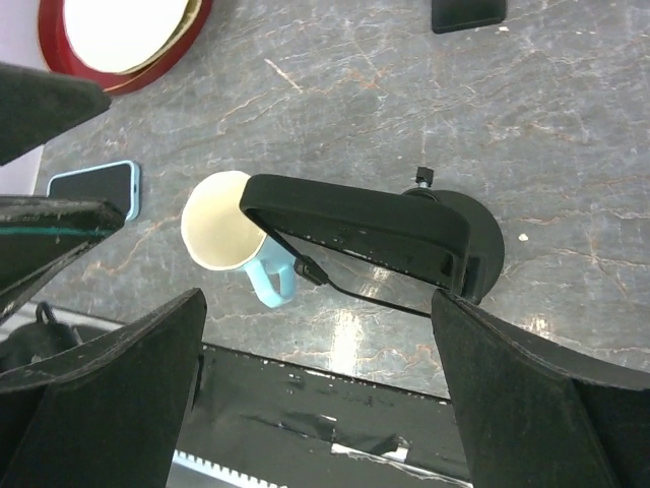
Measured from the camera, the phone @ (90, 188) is 514 mm away.
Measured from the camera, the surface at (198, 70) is 495 mm away.
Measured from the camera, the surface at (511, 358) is 88 mm away.
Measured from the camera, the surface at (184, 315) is 127 mm away.
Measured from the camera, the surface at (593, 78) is 346 mm away.
